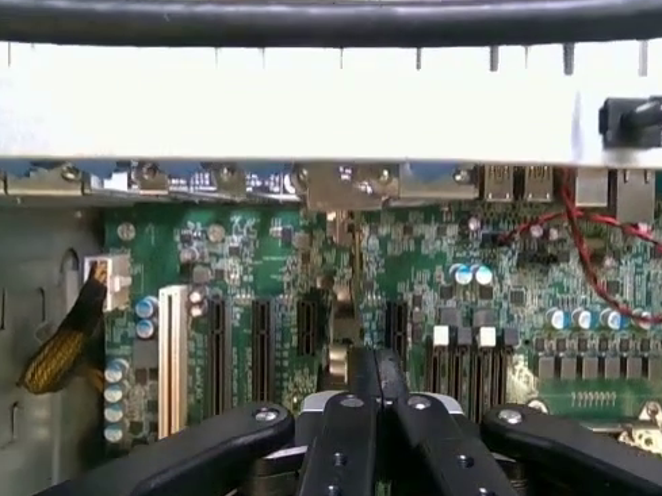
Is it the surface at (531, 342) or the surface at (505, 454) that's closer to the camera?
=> surface at (505, 454)
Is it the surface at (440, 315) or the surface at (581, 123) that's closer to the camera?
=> surface at (581, 123)
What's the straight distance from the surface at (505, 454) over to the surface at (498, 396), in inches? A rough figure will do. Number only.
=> 6
